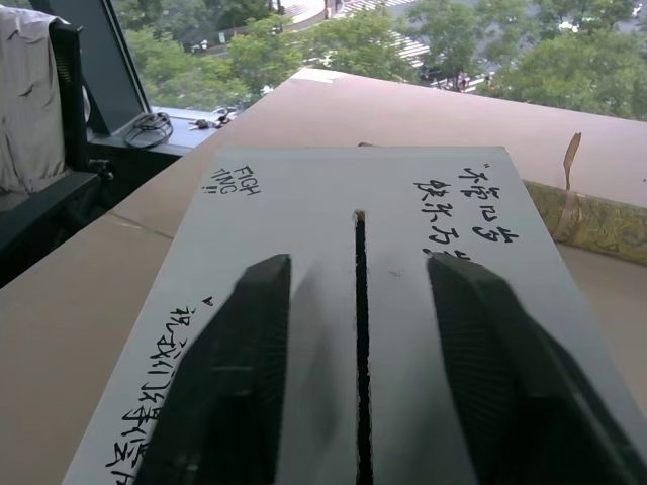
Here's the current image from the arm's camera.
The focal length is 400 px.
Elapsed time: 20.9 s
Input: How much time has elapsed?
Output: 20.9 s
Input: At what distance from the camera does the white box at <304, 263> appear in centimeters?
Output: Around 12.5 cm.
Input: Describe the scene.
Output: A pale board or box with a dark slit down its middle and handwritten black writing sits on a light surface, with two dark gripper fingers in front of it. A chair with cloth draped over it is at the left, and a greenish roll-like object lies at the right. Green trees and a street are visible through the window behind.
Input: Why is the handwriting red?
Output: It isn't; it's black.
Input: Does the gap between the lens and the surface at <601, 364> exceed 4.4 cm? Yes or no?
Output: Yes
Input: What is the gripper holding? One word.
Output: Nothing
